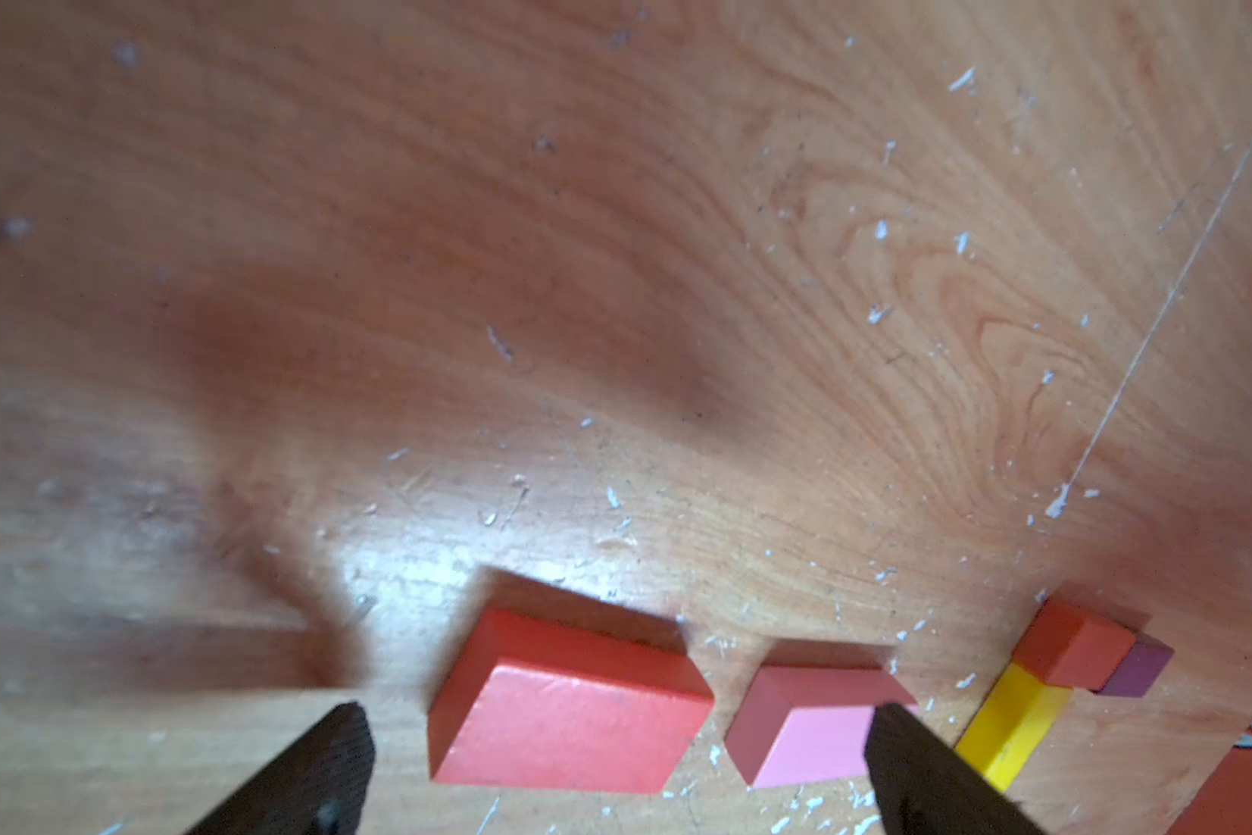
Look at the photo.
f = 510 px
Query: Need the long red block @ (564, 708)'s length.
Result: Approximately 60mm.
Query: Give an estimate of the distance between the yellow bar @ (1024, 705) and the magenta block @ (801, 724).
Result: Approximately 138mm.
